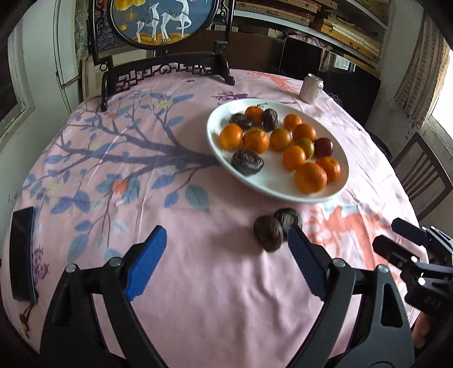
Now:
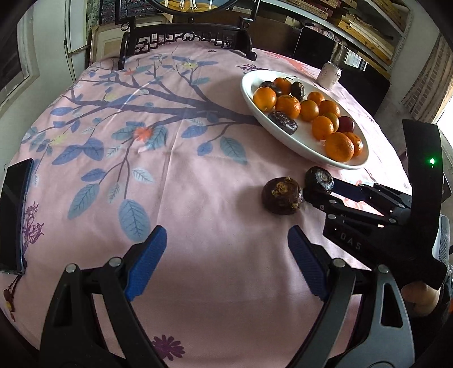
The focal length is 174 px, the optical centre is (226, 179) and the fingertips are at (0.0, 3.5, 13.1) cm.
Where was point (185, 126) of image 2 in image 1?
[155, 176]
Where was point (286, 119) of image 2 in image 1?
[249, 158]
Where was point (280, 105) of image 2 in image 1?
[247, 141]
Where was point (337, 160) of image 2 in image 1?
[308, 194]
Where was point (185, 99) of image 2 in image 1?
[157, 145]
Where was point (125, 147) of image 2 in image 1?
[106, 201]
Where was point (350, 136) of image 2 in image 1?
[324, 163]
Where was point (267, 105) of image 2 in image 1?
[232, 144]
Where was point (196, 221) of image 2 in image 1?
[163, 266]
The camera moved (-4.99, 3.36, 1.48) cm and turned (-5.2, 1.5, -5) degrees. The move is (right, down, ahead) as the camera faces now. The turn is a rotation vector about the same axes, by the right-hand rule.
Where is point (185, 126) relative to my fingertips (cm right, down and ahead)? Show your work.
Same point in image 1: (155, 176)
Lens distortion: small
Corrected for the turn = (155, 176) rotated by (5.2, -1.5, 5) degrees = (150, 154)
Disparity in x = 150 - 185 = -35 px
Pixels from centre = 150 - 226 = -76 px
Depth = (focal length * move right - pixels from centre * move ahead) / disparity = (174 * (-4.99) - (-76) * 1.48) / (-35) = (-868.26 - (-112.48)) / (-35) = -755.78 / (-35) = 21.6 cm
Right of the camera ≈ -5.3 cm
Down from the camera ≈ -7.0 cm
From the fingertips = (right, down, depth) - fingertips = (-5.3, -7.0, 21.6) - (0.0, 3.5, 13.1) = (-5.3, -10.5, 8.5) cm
Between the fingers? no
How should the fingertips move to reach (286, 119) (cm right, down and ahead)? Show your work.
Same point in image 1: (249, 158)
Lens distortion: too large to triangulate
Depth ≈ 21.1 cm
Right of the camera ≈ 7.9 cm
Down from the camera ≈ -8.0 cm
From the fingertips = (right, down, depth) - fingertips = (7.9, -8.0, 21.1) - (0.0, 3.5, 13.1) = (7.9, -11.5, 8.0) cm
Between the fingers? no
